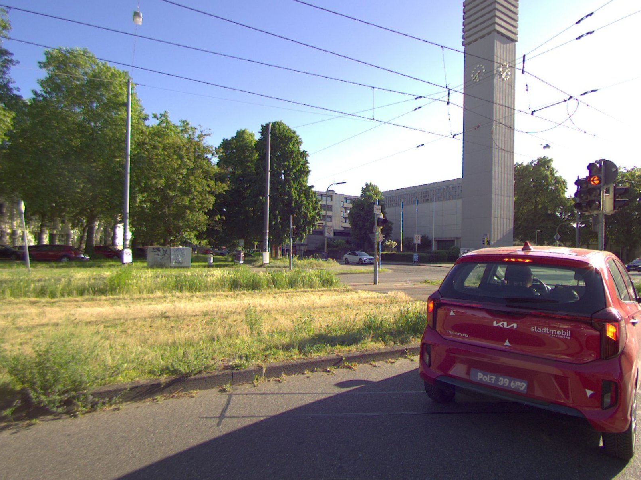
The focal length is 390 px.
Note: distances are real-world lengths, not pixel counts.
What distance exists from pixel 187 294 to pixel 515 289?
9.09 meters

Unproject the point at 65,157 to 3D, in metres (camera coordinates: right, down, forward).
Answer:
(-21.40, -6.72, 34.29)

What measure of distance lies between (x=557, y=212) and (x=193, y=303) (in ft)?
219

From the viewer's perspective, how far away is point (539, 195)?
2448 inches

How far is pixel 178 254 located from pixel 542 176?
59997 millimetres

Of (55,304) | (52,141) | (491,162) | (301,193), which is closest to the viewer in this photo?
(55,304)

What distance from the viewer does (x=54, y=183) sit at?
39646mm

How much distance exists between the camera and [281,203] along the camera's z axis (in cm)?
4571

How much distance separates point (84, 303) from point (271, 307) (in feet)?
13.1

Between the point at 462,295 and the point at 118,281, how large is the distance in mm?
9985

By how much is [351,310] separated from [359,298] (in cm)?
218

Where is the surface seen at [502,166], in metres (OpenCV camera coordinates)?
(25.26, -9.85, 53.77)

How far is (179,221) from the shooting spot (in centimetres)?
2943

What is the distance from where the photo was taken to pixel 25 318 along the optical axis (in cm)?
691

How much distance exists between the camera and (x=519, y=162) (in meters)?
66.5

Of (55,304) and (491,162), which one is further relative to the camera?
(491,162)

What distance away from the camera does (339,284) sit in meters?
13.4

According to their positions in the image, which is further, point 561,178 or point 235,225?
point 561,178

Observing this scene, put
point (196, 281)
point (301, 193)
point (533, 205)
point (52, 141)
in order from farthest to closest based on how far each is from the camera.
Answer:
point (533, 205)
point (301, 193)
point (52, 141)
point (196, 281)

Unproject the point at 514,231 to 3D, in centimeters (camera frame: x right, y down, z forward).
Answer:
(3292, -134, 6559)

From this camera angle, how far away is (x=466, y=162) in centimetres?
5561

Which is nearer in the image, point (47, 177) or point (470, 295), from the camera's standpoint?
point (470, 295)

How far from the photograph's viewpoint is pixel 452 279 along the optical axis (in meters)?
3.36
